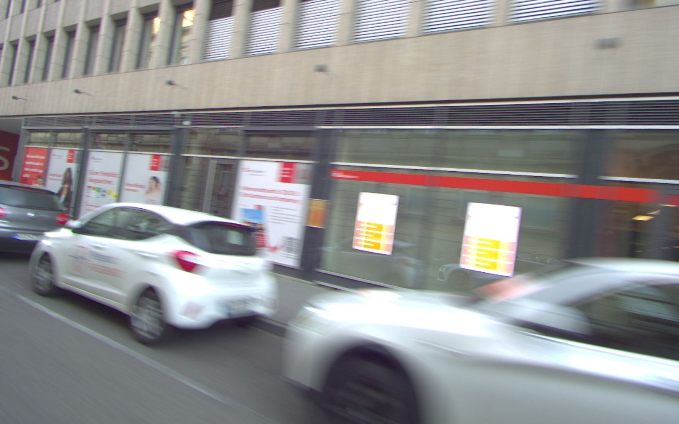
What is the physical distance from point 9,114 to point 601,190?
2220 centimetres

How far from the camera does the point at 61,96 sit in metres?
14.7

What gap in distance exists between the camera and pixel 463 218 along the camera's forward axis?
25.1ft

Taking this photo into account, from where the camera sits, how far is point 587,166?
6247 millimetres

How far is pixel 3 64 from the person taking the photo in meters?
17.8

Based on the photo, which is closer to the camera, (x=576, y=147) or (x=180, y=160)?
(x=576, y=147)

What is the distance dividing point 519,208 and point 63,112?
53.6 ft

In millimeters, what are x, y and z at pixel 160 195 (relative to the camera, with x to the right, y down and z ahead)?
(-5451, -488, 11371)

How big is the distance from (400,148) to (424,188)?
3.52 ft

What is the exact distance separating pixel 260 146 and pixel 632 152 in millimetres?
9458

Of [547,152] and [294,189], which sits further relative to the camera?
[294,189]

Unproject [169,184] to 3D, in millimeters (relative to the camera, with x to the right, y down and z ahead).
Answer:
(-5077, -794, 11208)

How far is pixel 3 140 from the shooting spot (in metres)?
21.9

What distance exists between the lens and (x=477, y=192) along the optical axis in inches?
299

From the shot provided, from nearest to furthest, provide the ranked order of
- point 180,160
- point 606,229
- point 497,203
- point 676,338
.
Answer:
point 676,338
point 606,229
point 497,203
point 180,160

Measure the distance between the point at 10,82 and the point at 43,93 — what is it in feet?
15.0

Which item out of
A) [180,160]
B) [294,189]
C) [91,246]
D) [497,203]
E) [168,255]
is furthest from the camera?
[180,160]

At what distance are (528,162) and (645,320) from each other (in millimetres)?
4651

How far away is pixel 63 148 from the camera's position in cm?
1729

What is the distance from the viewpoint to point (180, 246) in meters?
4.16

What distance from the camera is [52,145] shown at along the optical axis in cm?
1482

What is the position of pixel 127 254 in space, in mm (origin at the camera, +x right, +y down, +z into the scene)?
(-2487, 480, 4366)

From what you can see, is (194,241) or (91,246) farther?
(91,246)
